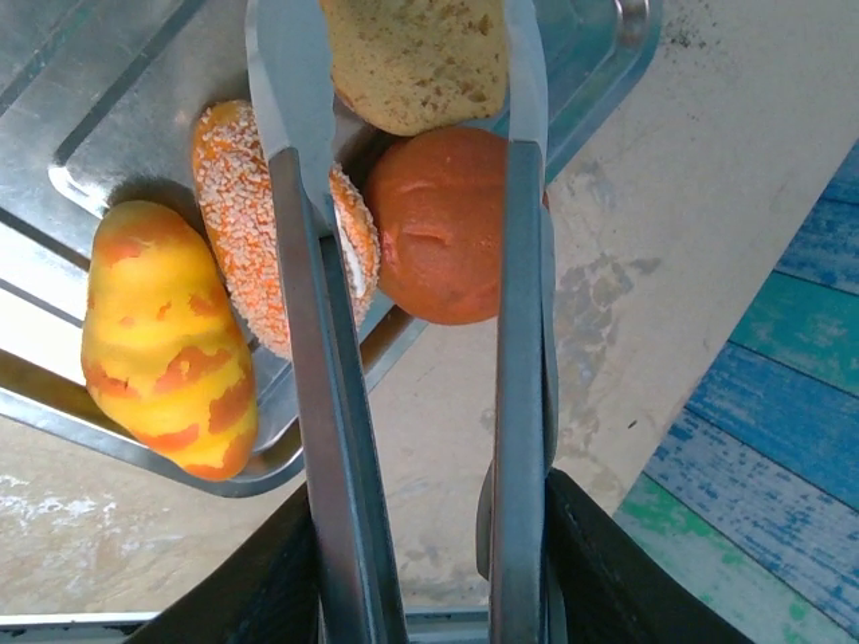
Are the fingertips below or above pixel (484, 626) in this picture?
Above
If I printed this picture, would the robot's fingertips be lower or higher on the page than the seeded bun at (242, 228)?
Lower
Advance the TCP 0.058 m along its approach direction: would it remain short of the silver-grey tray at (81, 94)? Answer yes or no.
Yes
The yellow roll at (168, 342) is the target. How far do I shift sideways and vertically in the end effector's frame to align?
Left: 0.102 m / down: 0.027 m
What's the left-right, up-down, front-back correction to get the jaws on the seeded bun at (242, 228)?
Left: 0.068 m / up: 0.016 m / forward: 0.106 m
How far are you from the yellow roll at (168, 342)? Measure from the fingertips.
0.145 m
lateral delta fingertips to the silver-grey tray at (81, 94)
Left: 0.128 m
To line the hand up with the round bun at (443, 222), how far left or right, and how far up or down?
Right: 0.002 m / up: 0.008 m
